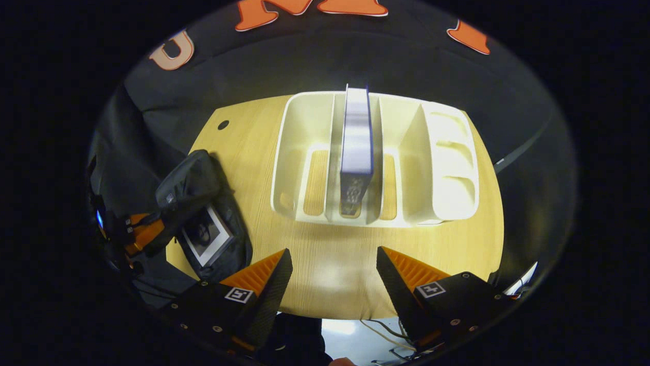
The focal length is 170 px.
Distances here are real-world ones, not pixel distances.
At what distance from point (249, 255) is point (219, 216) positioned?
13.2 cm

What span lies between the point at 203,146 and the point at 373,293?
744mm

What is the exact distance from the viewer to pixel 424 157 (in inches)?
9.05

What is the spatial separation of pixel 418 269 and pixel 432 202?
138 mm

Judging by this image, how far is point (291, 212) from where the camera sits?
32.6 centimetres

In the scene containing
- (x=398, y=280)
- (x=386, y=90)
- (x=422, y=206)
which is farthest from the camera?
(x=386, y=90)

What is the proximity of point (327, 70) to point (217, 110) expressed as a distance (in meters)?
0.53

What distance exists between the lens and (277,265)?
0.11m

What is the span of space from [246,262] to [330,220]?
238mm

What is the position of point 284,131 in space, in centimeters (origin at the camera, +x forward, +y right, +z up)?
(27.1, -7.1, 10.3)

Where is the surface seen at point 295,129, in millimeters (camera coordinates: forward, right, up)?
(313, -60, 121)

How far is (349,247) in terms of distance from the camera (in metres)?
0.31

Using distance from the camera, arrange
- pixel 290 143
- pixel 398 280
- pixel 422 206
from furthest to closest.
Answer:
1. pixel 290 143
2. pixel 422 206
3. pixel 398 280

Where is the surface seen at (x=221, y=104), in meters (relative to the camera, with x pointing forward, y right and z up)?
(0.517, -0.437, 0.379)

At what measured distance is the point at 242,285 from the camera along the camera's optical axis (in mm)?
75

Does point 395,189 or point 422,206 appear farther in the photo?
point 395,189

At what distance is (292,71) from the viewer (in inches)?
14.95

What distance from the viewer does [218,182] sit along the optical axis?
0.37 meters

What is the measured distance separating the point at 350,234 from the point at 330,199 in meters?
0.09

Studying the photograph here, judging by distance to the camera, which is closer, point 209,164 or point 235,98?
point 209,164

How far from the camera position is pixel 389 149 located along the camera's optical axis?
376mm

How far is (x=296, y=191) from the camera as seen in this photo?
35.7 cm

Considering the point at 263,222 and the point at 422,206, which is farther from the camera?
the point at 263,222
